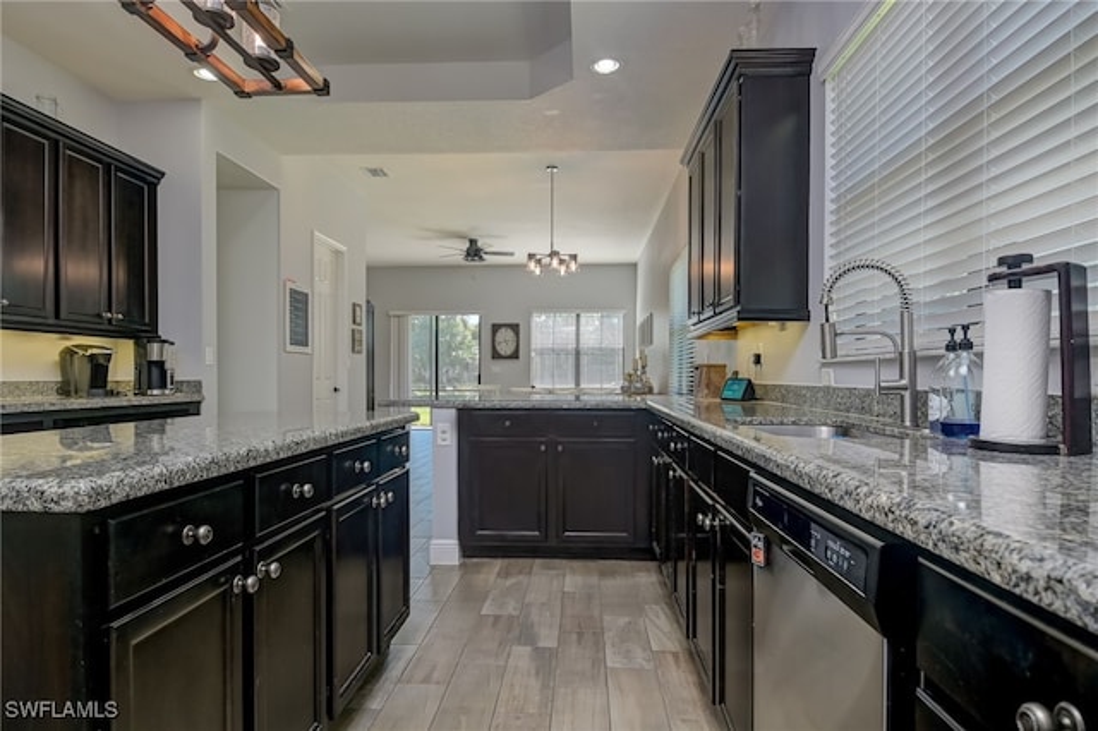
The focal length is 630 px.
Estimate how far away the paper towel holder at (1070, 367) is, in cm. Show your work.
Endpoints: (1060, 261), (1067, 455)
Physical span ≈ 34.2 cm
Span in pixels = √((1067 − 1060)² + (455 − 261)²) = 194 px
Distance = focal length × physical span / span in pixels = 630 × 34.2 / 194 = 111.1 cm
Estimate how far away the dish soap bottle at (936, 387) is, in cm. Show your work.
Endpoints: (948, 327), (934, 433)
Physical span ≈ 26.4 cm
Span in pixels = √((948 − 934)² + (433 − 327)²) = 107 px
Distance = focal length × physical span / span in pixels = 630 × 26.4 / 107 = 155.4 cm
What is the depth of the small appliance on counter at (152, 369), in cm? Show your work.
Endpoints: (154, 336), (154, 394)
Physical span ≈ 36.1 cm
Span in pixels = 394 − 336 = 58 px
Distance = focal length × physical span / span in pixels = 630 × 36.1 / 58 = 392.1 cm
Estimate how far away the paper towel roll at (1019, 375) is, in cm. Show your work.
Endpoints: (1018, 288), (1012, 444)
Physical span ≈ 28.8 cm
Span in pixels = √((1018 − 1012)² + (444 − 288)²) = 156 px
Distance = focal length × physical span / span in pixels = 630 × 28.8 / 156 = 116.3 cm
